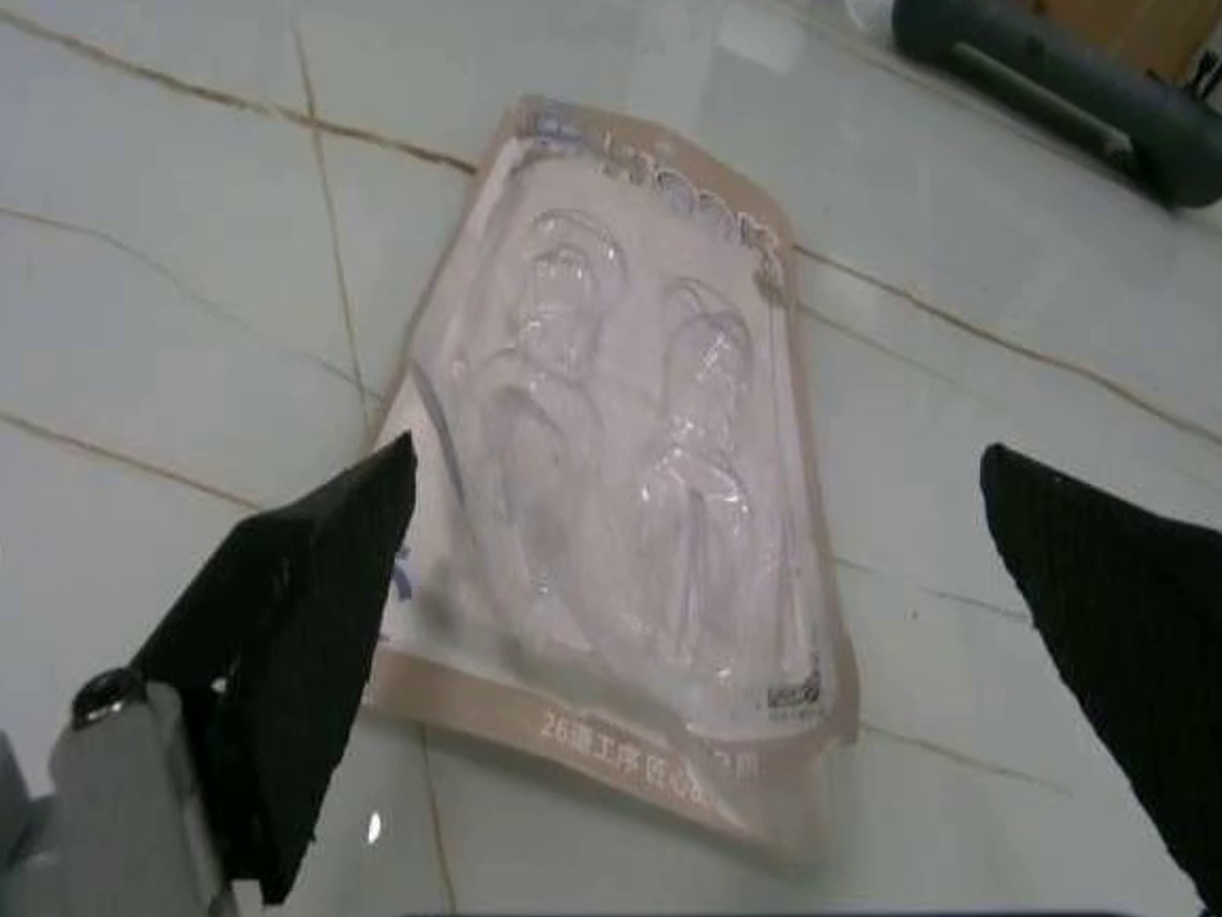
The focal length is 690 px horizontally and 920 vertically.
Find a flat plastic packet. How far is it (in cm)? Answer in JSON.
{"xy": [622, 470], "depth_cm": 16.8}
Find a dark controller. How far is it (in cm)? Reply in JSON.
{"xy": [1068, 68], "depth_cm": 40.1}
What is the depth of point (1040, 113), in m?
0.423
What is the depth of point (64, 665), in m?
0.110
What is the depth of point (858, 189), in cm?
29.7
